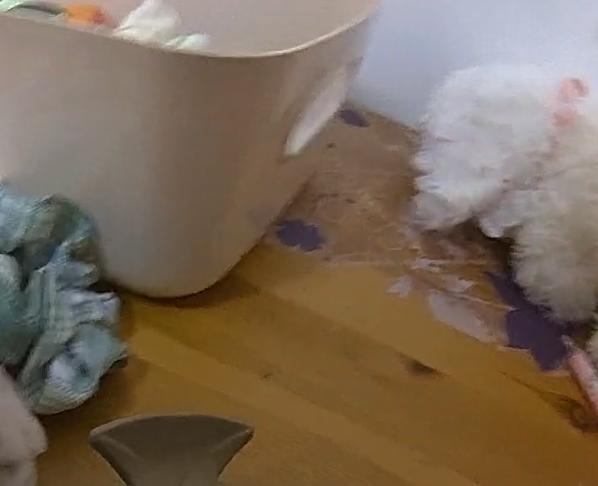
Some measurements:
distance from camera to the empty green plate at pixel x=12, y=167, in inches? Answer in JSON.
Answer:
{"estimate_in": null}
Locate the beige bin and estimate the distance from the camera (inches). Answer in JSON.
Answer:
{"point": [64, 146], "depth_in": 8.8}
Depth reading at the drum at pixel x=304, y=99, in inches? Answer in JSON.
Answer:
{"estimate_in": null}
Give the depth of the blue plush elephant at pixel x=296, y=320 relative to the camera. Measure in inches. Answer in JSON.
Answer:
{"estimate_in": null}
